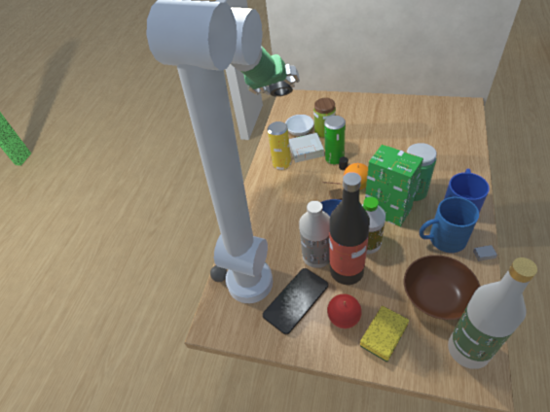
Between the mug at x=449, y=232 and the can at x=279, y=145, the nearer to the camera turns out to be the mug.
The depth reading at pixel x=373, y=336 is 0.82 metres.
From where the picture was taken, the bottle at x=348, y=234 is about 0.78 metres away.
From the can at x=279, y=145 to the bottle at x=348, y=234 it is 0.40 metres.
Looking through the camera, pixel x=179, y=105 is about 2.80 metres away.
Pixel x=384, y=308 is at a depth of 0.85 metres.
